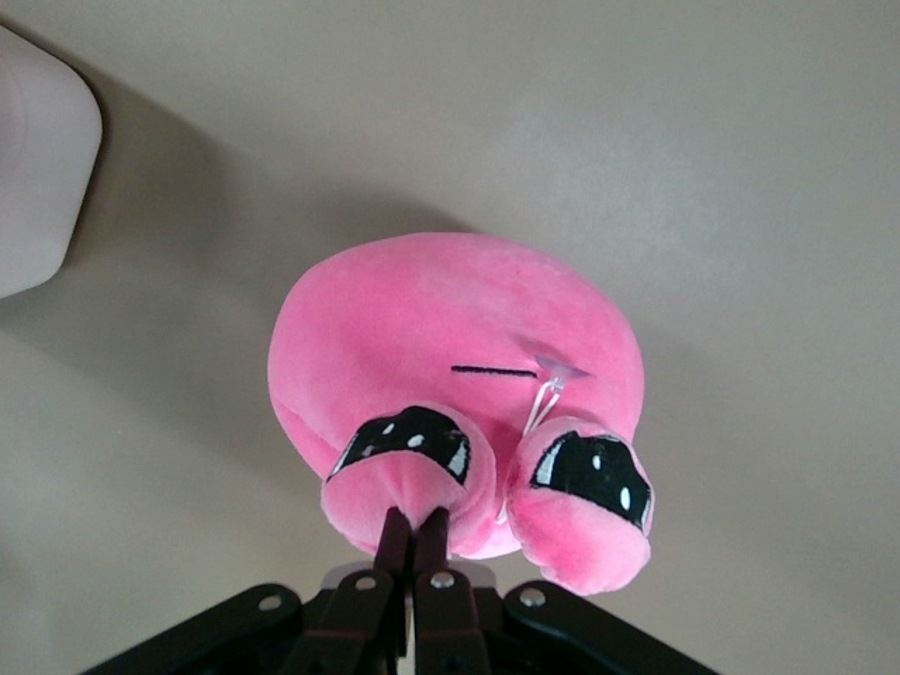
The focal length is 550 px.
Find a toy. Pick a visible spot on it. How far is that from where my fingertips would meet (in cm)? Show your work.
Where the fingertips would meet: pixel (417, 537), depth ≈ 16.4 cm
Toy: pixel (452, 371), depth ≈ 21.1 cm
Ahead = object depth - fingertip depth = 21.1 - 16.4 = 4.7 cm
Right of the fingertips ≈ 1.0 cm
Down from the fingertips ≈ -4.7 cm
Straight-line distance = √(ahead² + right² + down²) = √(4.7² + 1.0² + (-4.7)²) = 6.7 cm
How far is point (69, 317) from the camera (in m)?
0.494
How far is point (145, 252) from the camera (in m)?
0.472
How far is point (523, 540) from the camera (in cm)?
17.5
